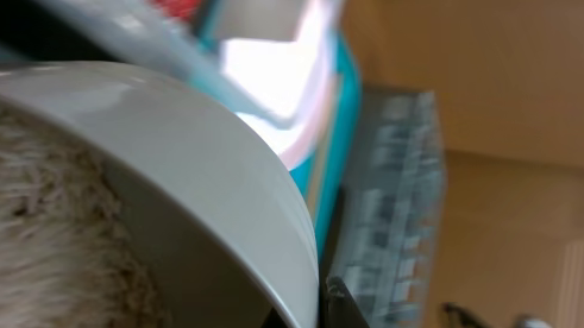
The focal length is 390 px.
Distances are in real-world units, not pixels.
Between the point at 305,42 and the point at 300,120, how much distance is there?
0.046 meters

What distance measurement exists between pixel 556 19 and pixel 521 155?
57.3 centimetres

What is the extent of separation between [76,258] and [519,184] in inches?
46.95

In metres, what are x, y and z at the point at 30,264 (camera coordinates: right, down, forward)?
(-0.068, 0.026, 0.105)

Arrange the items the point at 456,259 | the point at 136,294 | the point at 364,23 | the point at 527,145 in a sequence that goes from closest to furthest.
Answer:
the point at 136,294 < the point at 364,23 < the point at 527,145 < the point at 456,259

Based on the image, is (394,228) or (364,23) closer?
(394,228)

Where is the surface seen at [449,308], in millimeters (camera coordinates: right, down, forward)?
(251, 230, 603)

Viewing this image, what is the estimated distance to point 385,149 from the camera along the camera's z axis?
0.535 metres

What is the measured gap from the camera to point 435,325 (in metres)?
1.046

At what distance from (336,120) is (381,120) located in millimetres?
79

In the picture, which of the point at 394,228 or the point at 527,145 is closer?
the point at 394,228

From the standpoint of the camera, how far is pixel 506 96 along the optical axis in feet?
2.542

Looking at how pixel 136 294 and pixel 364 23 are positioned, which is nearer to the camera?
pixel 136 294

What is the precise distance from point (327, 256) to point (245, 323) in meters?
0.416

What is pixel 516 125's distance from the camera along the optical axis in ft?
2.877

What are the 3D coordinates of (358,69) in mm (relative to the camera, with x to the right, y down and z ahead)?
(101, -143, 577)

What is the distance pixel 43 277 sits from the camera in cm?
10.7

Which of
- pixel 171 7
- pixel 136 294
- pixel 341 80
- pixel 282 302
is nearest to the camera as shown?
pixel 282 302

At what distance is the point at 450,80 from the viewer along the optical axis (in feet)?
2.560

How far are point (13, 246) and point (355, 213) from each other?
0.456m

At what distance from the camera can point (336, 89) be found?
48.8 cm

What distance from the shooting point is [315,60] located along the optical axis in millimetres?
212

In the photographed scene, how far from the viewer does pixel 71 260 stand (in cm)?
11.1
